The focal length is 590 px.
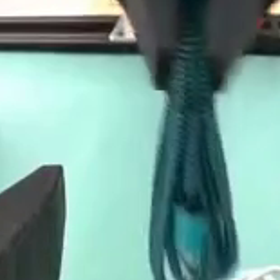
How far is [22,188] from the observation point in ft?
0.311

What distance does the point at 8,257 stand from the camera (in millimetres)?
73

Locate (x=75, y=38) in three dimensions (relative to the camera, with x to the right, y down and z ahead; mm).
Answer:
(-81, -126, 714)

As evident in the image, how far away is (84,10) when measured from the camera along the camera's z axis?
0.778 meters

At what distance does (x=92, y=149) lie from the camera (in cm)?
54.9

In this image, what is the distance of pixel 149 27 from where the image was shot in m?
0.138

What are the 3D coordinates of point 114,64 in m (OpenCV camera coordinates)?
(-0.030, -0.090, 0.685)

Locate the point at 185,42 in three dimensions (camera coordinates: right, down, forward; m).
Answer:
(0.010, -0.023, 0.135)

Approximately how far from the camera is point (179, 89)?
132 mm

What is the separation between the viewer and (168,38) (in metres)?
0.135

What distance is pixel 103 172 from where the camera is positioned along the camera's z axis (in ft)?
1.705

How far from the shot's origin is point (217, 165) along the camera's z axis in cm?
12.7
